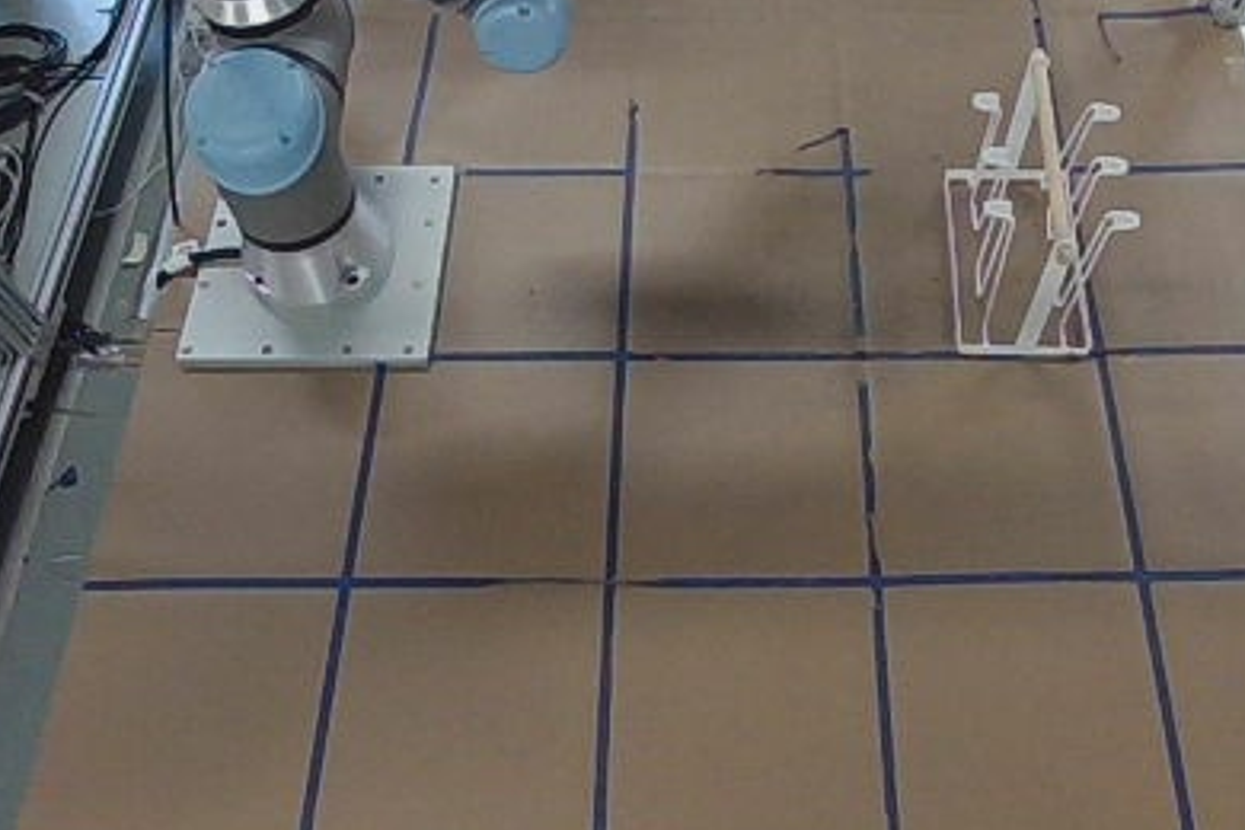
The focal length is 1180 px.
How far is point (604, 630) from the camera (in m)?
1.035
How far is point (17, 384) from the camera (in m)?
1.940
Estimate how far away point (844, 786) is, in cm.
96.8
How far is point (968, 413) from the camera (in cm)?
114.3
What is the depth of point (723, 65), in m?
1.372
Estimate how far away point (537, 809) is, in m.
0.961
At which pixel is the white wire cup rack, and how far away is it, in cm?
(1035, 285), 107.4 cm
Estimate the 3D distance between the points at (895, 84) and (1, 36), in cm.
193.2
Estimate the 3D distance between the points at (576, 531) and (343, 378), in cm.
29.3
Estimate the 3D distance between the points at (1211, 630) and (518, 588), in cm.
61.1
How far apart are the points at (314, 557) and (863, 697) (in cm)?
51.0
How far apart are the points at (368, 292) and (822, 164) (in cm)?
50.3
